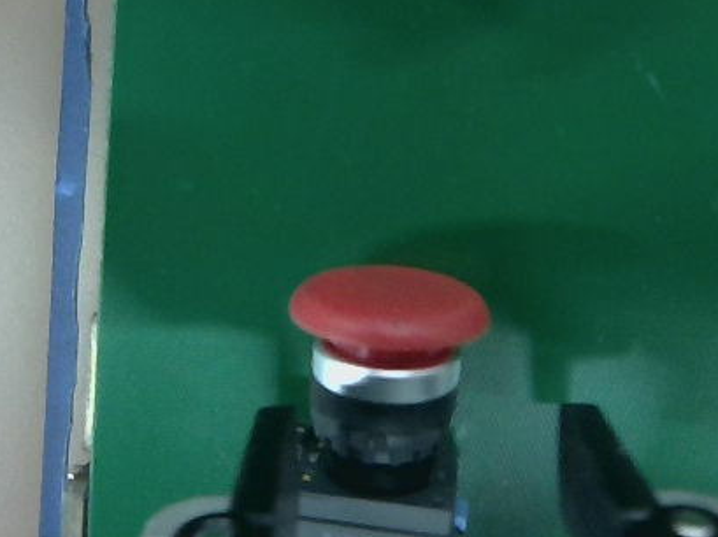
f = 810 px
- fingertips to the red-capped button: 3.4 cm
